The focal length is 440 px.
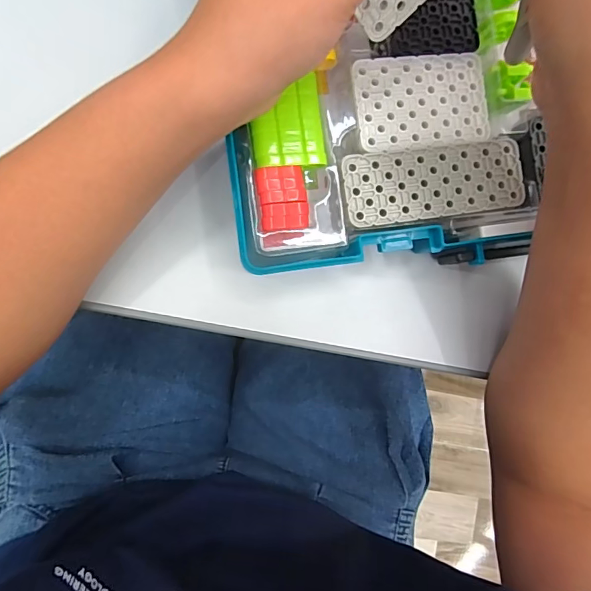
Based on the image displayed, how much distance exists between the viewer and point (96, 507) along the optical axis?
32.6 cm

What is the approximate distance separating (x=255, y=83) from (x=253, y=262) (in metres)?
0.084

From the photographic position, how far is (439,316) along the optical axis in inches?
10.94

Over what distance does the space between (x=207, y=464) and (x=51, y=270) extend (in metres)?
0.248

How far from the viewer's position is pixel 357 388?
0.397 m

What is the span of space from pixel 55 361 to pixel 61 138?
0.264m

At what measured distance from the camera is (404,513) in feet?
1.352

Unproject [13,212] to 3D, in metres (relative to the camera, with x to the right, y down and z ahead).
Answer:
(-0.113, -0.033, 0.171)

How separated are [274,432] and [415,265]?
0.210 metres

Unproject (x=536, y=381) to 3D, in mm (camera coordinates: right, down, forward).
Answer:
(125, 44, 230)

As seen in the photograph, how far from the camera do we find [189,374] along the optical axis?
0.394 metres

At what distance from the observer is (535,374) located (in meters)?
0.230

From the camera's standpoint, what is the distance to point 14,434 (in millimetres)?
352

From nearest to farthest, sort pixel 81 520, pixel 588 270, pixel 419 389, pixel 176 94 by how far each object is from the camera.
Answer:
pixel 176 94 → pixel 588 270 → pixel 81 520 → pixel 419 389

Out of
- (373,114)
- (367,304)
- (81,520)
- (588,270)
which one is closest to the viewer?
(588,270)

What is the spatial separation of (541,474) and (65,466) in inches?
13.56

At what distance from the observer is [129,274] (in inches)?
9.73

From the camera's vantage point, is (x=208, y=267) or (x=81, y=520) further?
(x=81, y=520)

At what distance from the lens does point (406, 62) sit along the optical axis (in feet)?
0.785

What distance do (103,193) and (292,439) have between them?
28.1cm

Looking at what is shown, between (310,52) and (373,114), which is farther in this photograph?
(373,114)

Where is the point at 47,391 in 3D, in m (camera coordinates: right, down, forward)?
(-0.211, 0.081, 0.363)

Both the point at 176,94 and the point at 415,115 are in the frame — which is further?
the point at 415,115
